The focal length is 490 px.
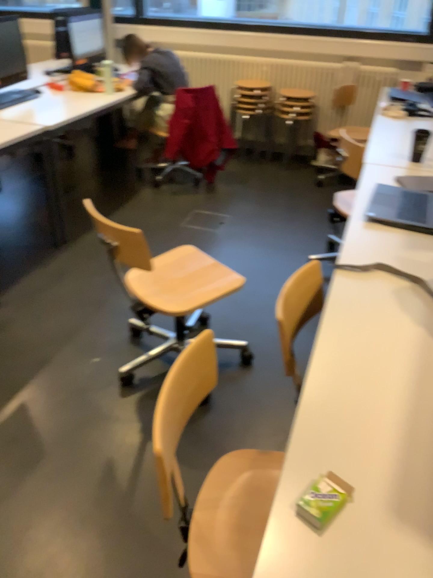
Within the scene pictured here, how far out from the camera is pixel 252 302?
2.59 meters

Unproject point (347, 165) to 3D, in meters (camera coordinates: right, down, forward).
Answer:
(0.69, -0.62, 2.55)

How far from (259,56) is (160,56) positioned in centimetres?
113

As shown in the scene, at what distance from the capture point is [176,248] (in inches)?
85.8

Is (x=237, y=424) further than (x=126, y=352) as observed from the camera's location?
No

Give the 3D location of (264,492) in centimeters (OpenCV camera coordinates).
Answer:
(11, 49, 114)

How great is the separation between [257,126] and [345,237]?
3.35m

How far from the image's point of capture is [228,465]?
123 cm

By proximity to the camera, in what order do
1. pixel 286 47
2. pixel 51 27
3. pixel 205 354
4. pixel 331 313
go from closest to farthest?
pixel 205 354 < pixel 331 313 < pixel 51 27 < pixel 286 47

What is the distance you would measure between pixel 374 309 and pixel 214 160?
2.93m

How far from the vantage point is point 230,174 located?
4.33 meters

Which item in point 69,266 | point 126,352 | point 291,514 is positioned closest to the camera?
point 291,514

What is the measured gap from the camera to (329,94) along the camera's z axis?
444cm

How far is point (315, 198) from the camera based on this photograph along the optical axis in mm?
3848

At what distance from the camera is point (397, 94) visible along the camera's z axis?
3564mm

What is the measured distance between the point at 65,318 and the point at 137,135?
2.13m

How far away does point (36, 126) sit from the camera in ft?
8.95

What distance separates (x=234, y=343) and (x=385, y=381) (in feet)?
2.69

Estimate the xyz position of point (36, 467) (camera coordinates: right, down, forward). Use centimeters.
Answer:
(-62, 63, 167)

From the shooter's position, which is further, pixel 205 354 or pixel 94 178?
pixel 94 178

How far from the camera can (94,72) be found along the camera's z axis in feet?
11.8

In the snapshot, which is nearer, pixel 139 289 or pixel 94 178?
pixel 139 289

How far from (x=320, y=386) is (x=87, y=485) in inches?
39.3
